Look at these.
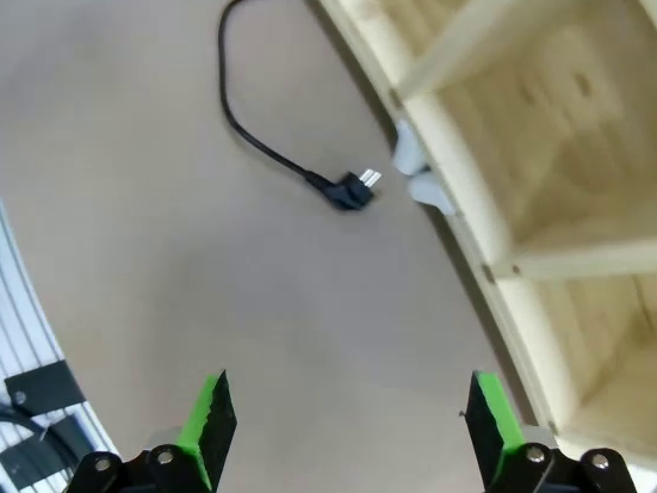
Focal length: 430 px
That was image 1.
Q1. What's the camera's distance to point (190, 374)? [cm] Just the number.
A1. 38.2

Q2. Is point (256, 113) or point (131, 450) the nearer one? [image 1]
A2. point (131, 450)

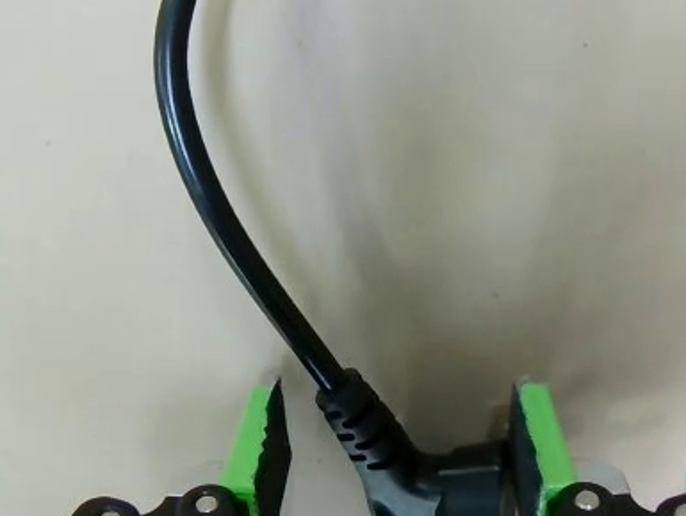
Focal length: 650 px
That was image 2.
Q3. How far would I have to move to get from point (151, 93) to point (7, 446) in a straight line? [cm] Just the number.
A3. 12.1

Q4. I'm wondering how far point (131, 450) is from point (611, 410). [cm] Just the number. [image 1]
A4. 48.6

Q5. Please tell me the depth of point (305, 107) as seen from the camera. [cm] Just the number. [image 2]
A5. 14.5

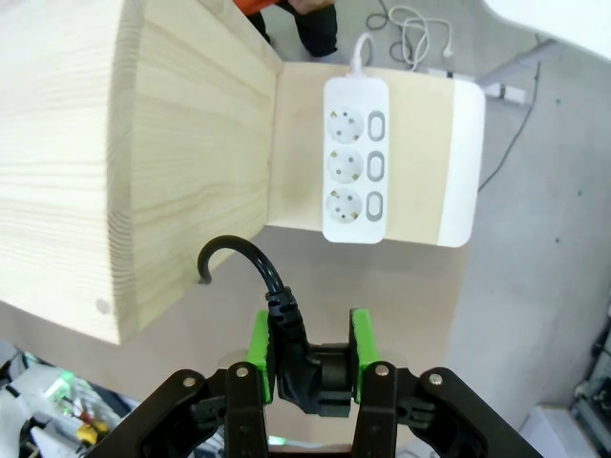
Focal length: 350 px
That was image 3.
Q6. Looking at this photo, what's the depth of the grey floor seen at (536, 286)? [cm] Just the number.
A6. 132.5

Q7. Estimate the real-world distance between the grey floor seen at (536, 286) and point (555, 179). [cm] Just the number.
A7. 48.7

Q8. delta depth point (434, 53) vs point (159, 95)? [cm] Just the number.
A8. 103.2

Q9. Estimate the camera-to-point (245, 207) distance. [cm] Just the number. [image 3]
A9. 32.4

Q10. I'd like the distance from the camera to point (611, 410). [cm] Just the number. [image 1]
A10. 35.9

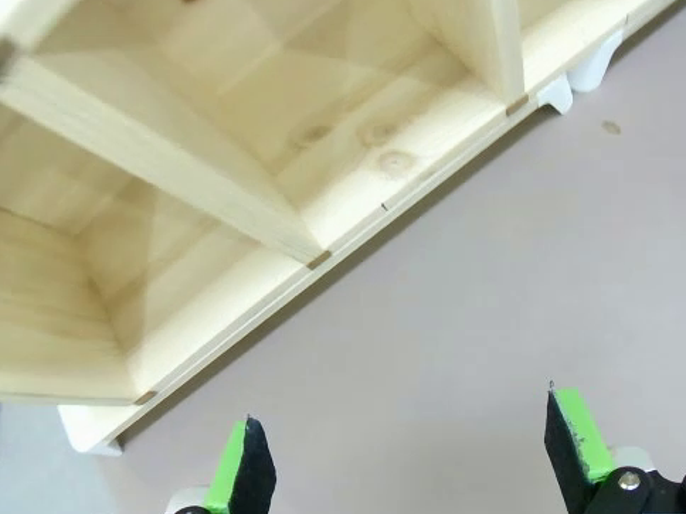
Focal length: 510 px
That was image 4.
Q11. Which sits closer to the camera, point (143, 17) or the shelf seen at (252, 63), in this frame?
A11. point (143, 17)

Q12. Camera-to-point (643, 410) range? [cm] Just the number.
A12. 32.2

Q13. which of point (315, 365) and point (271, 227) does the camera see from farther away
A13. point (315, 365)

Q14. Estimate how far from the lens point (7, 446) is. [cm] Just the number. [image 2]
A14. 18.1

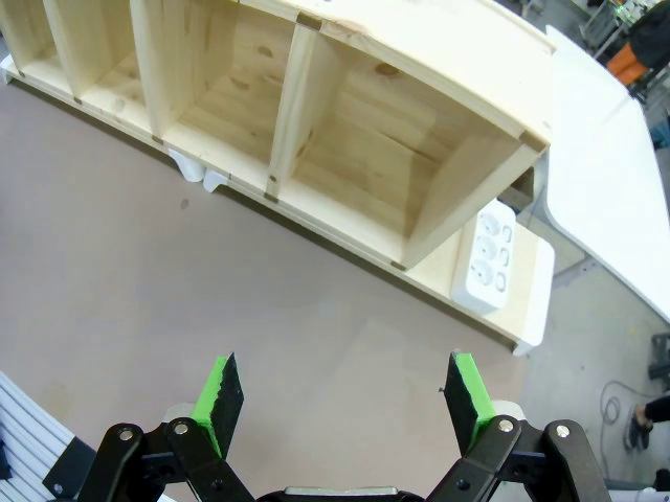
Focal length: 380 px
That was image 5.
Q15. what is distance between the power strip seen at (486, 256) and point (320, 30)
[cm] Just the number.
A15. 37.7

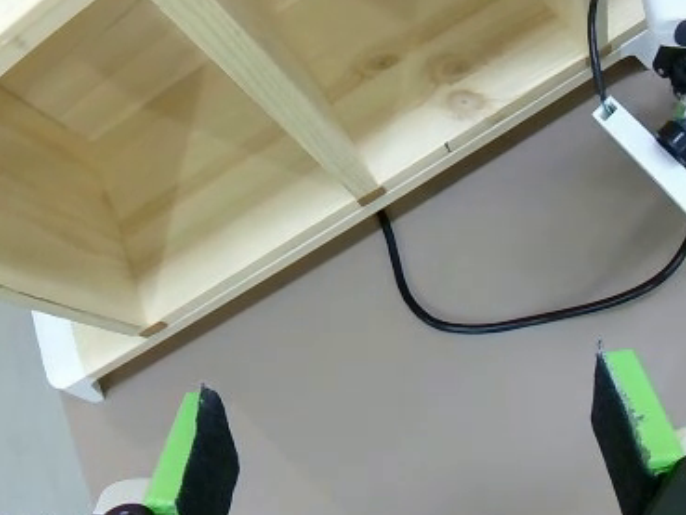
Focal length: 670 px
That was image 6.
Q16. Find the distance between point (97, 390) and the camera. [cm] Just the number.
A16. 57.3

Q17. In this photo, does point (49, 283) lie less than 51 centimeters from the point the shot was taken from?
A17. yes

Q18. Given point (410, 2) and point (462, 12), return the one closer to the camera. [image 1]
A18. point (462, 12)

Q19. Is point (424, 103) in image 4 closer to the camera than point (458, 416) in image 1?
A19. yes

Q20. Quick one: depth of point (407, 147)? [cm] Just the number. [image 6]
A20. 45.3

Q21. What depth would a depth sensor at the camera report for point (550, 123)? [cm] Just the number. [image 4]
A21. 39.9

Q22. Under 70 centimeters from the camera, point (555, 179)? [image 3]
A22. no

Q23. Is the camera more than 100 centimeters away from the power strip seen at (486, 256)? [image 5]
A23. no

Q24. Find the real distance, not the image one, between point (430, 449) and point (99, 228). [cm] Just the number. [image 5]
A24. 56.3

